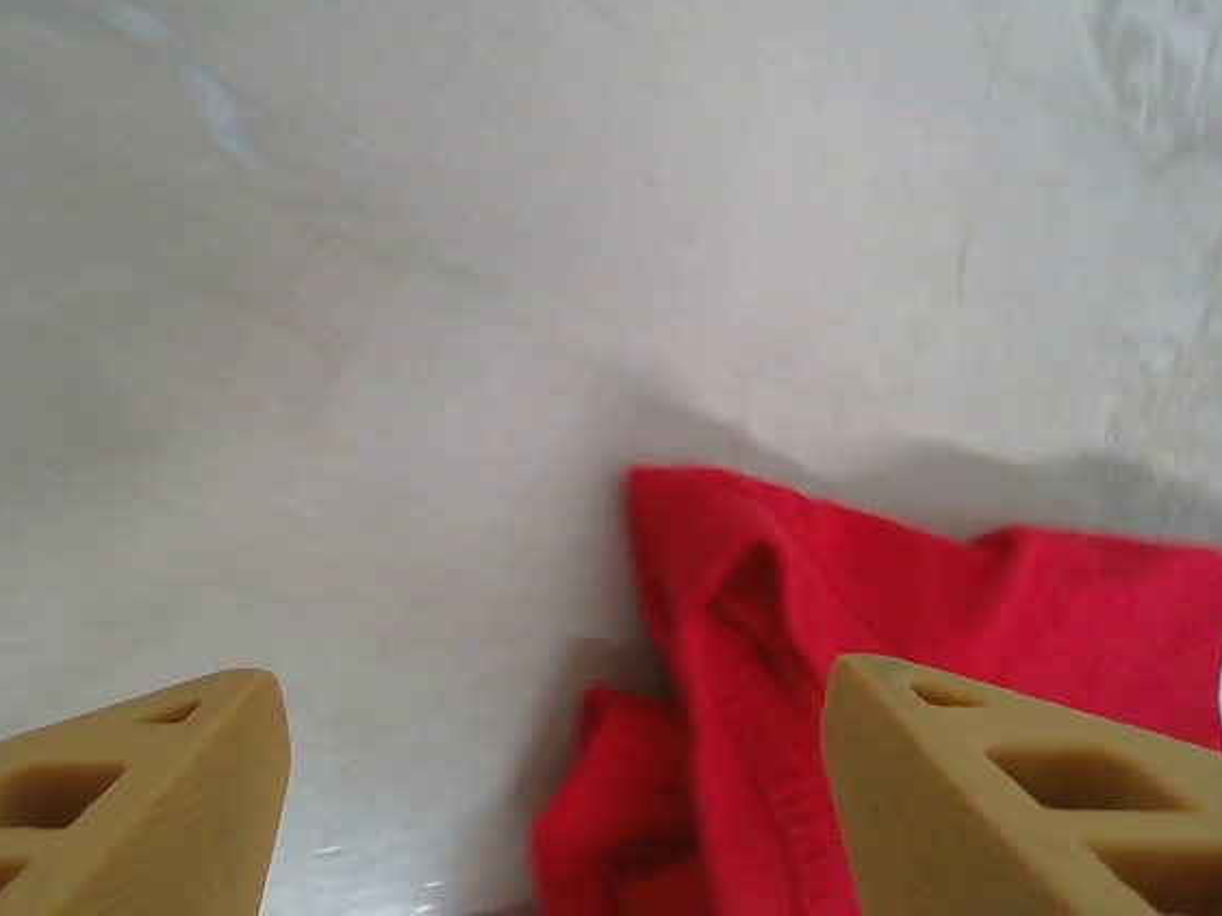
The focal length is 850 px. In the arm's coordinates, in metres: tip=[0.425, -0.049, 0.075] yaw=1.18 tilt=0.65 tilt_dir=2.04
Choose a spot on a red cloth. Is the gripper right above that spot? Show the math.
Red cloth: pixel (1042, 606)
Spot straight below the gripper: (403, 598)
Error right in the image ≈ 0.139 m
Error up in the image ≈ -0.012 m
Image right, in the arm's axes = (cos(yaw), sin(yaw)) = (cos(1.18), sin(1.18)) = (0.381, 0.925)
Image up, in the arm's axes = (-sin(yaw), cos(yaw)) = (-0.925, 0.381)
Move = error right · image right + error up · image up = 0.139 · (0.381, 0.925) + (-0.012) · (-0.925, 0.381) = (0.064, 0.124) m
Target = tip + move = (0.425, -0.049) + (0.064, 0.124) = (0.489, 0.075) m
Length of the move = √(0.064² + 0.124²) = 0.140 m
Lined up (within 0.02 m)? 0.140 ≥ 0.02, so no
